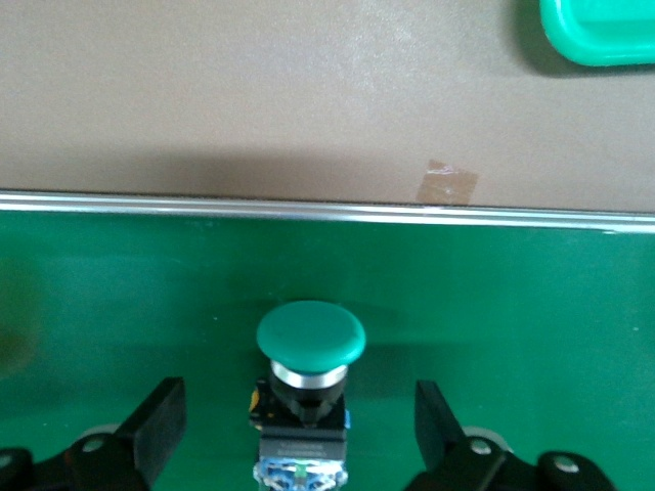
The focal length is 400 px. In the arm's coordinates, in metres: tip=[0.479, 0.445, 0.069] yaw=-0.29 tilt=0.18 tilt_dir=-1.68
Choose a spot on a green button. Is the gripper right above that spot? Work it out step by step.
Green button: pixel (309, 339)
Going straight down, the gripper lands at: (304, 391)
Gap right in the image ≈ 0.003 m
Gap up in the image ≈ 0.030 m
Image right, in the arm's axes = (cos(yaw), sin(yaw)) = (cos(-0.29), sin(-0.29)) = (0.958, -0.286)
Image up, in the arm's axes = (-sin(yaw), cos(yaw)) = (0.286, 0.958)
Move = gap right × image right + gap up × image up = 0.003 × (0.958, -0.286) + 0.030 × (0.286, 0.958) = (0.011, 0.028) m
New position = tip + move = (0.479, 0.445) + (0.011, 0.028) = (0.490, 0.473) m
Length of the move = √(0.011² + 0.028²) = 0.030 m
Lined up (within 0.02 m)? 0.030 ≥ 0.02, so no
